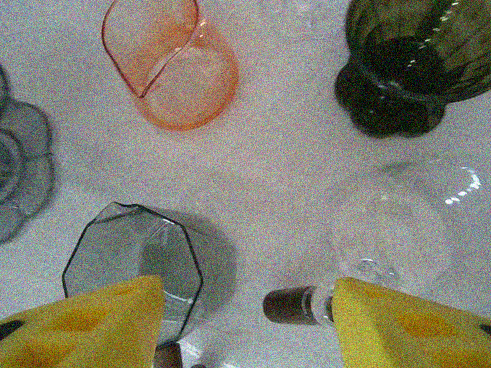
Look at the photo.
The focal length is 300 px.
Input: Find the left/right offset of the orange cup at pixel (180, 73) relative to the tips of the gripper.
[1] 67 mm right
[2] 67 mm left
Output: 2
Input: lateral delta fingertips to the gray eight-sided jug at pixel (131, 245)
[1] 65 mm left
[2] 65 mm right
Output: 1
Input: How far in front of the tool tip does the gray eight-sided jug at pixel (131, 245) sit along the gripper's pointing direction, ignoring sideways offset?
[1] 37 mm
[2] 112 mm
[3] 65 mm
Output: 3
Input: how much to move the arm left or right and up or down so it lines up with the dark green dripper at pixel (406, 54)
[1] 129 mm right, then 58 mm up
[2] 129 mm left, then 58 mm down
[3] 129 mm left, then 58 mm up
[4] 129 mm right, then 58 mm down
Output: 1
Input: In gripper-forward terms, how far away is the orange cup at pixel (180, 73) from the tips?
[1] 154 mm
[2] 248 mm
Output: 2
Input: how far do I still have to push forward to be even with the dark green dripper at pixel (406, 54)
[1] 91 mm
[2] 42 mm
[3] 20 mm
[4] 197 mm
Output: 4
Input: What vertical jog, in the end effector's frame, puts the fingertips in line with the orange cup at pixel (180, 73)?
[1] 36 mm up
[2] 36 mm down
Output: 1
